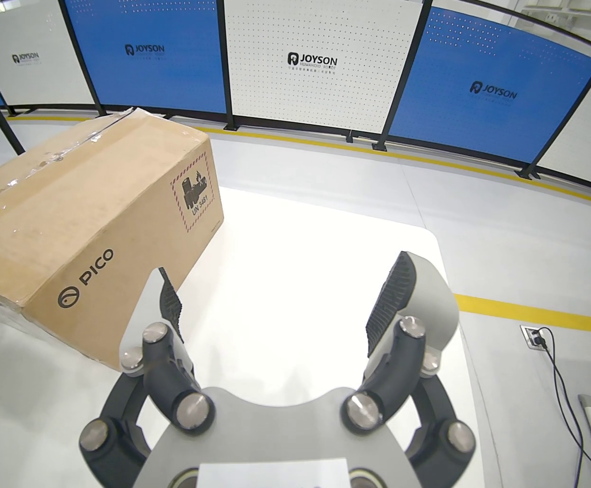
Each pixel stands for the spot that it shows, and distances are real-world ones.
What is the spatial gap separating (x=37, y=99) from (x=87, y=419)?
3.65 meters

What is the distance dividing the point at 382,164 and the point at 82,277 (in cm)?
212.0

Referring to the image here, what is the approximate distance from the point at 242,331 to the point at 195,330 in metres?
0.06

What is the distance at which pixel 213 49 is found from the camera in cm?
183.3

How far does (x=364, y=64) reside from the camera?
1.84m

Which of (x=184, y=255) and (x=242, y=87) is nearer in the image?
(x=184, y=255)

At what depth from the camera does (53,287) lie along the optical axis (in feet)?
0.54

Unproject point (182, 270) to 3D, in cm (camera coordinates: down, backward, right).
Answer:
(4.5, -33.8, -17.6)

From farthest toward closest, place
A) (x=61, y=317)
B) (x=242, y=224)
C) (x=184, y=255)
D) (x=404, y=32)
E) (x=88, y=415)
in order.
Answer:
1. (x=404, y=32)
2. (x=242, y=224)
3. (x=184, y=255)
4. (x=88, y=415)
5. (x=61, y=317)

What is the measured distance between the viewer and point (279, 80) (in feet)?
6.52

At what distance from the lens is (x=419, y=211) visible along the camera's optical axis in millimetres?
1580

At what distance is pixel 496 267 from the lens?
1324 millimetres

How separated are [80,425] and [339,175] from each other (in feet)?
5.93

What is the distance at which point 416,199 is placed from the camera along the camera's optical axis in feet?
5.49

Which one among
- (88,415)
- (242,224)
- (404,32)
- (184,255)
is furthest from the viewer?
(404,32)

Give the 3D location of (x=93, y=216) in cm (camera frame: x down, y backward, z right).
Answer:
(-2.5, -20.2, -19.2)

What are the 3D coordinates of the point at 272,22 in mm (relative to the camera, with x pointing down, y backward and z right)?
(-1698, -1695, -182)

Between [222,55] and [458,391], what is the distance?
8.225 feet

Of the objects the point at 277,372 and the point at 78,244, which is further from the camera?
the point at 277,372

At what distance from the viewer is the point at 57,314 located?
0.17 m

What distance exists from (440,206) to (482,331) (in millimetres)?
892

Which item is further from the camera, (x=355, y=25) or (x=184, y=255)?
(x=355, y=25)

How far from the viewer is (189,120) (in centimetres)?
224.7
